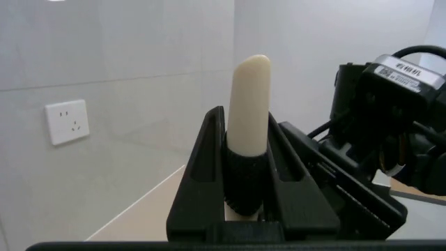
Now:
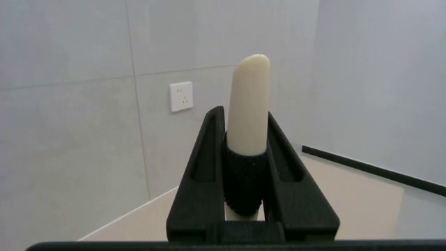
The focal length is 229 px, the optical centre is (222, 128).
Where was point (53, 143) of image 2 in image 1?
out of view
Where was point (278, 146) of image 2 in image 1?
on the gripper
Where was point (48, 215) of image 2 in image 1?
out of view
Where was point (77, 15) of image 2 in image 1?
out of view
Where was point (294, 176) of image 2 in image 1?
on the gripper
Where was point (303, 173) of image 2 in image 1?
on the gripper
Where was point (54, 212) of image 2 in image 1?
out of view
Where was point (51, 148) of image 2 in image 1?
out of view
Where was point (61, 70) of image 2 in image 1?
out of view
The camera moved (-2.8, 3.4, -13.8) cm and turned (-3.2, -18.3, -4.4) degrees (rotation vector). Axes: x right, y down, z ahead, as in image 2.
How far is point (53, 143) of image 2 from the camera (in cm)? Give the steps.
In image 1: out of view, so can't triangulate
Estimated depth ~ 45.9 cm
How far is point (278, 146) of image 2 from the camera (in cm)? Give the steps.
In image 1: it moves with the camera, so can't triangulate
Estimated depth ~ 9.2 cm
